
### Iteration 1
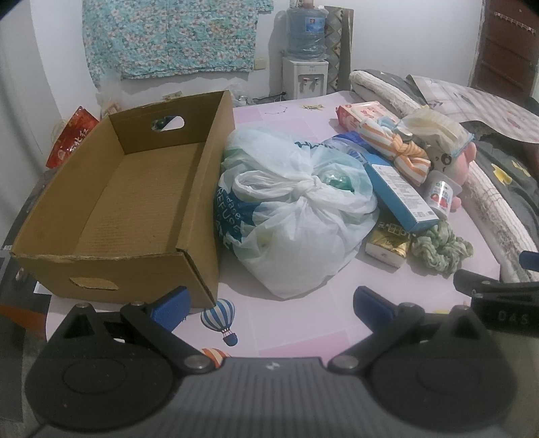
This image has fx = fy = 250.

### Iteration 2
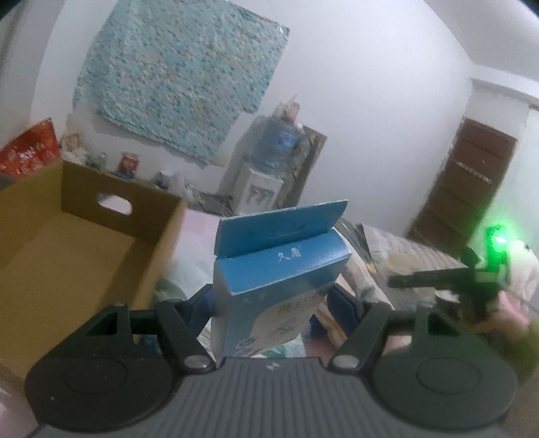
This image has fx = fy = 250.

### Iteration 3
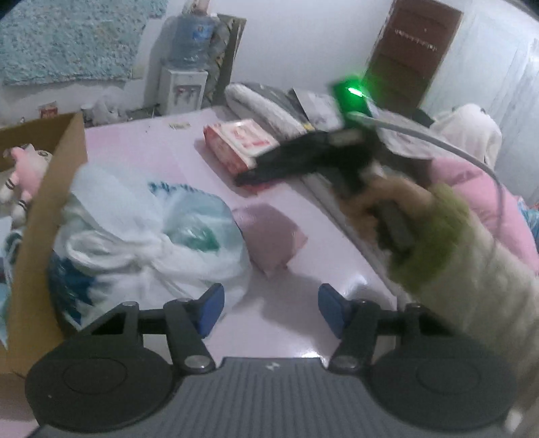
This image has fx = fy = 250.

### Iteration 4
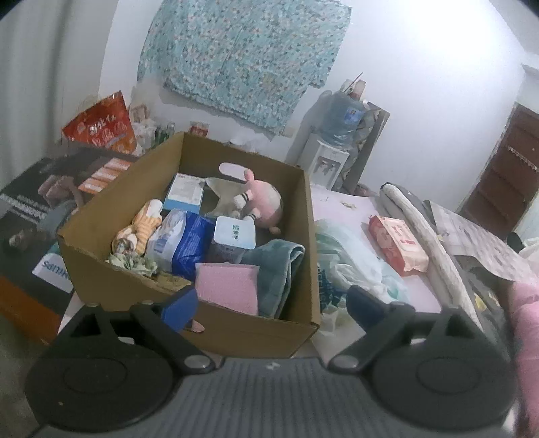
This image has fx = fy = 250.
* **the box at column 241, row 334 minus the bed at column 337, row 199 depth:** -543 mm
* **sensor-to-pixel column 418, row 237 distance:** 632 mm
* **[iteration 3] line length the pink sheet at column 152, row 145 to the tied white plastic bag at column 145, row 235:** 363 mm
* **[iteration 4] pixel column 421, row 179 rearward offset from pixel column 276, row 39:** 812 mm
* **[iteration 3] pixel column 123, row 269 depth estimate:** 167 mm
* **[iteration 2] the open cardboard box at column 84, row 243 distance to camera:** 362 mm
